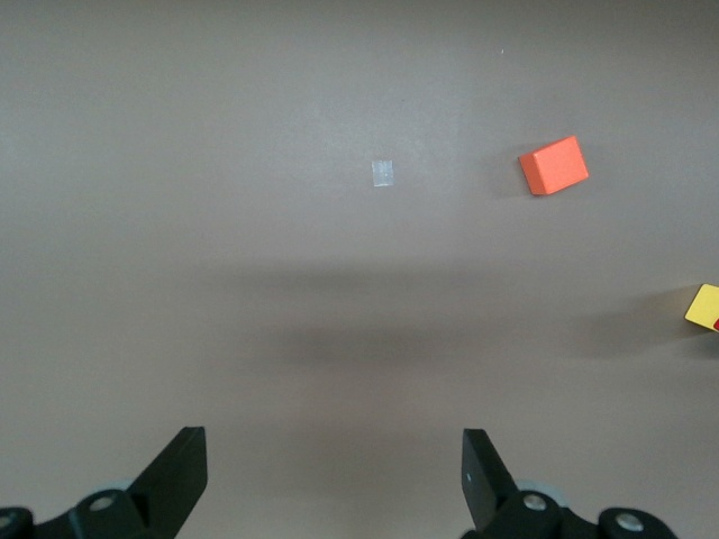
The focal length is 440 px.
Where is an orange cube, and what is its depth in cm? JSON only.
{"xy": [553, 167], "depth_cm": 47.6}
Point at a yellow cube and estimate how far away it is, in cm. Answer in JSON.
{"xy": [702, 313], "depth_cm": 52.9}
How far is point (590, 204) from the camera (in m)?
0.519
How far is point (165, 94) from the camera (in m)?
0.503
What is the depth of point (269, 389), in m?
0.575
